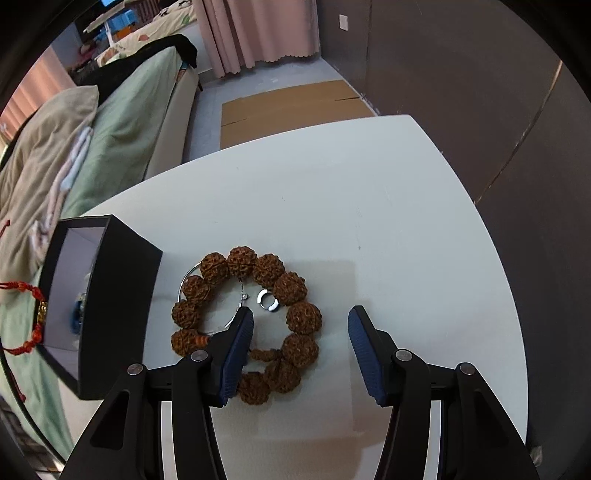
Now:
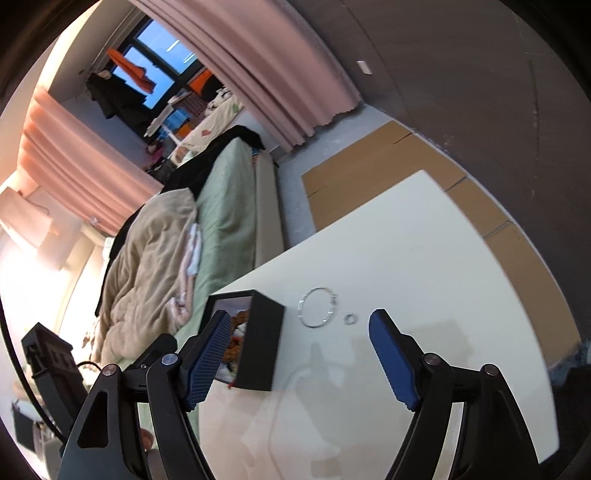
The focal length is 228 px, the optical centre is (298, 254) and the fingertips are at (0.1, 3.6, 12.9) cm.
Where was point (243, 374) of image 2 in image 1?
[88, 366]
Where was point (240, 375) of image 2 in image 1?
[83, 367]
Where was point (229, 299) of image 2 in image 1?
[85, 228]
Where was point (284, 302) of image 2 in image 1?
[163, 245]
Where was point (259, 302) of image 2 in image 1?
[116, 237]
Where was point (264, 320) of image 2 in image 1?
[122, 269]
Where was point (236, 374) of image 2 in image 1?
[77, 365]
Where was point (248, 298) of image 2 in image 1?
[106, 228]
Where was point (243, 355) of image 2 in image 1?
[85, 331]
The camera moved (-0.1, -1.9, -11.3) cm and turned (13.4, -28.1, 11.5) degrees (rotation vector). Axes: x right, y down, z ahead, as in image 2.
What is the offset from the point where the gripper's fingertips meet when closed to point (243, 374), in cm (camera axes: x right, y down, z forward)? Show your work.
In image 1: (88, 366)
Lens distortion: too large to triangulate
Depth ~ 21.2 cm
Right of the camera ~ -5.8 cm
Down from the camera ~ 12.8 cm
Offset = (right, down, depth) - fingertips = (-5.8, 12.8, 21.2) - (0.1, 3.6, 12.9) = (-5.9, 9.2, 8.3) cm
Between the fingers? no
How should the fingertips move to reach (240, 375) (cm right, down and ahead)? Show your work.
In image 1: (83, 367)
Lens distortion: too large to triangulate
Depth ~ 20.9 cm
Right of the camera ~ -6.1 cm
Down from the camera ~ 12.7 cm
Offset = (right, down, depth) - fingertips = (-6.1, 12.7, 20.9) - (0.1, 3.6, 12.9) = (-6.2, 9.1, 8.0) cm
Between the fingers? no
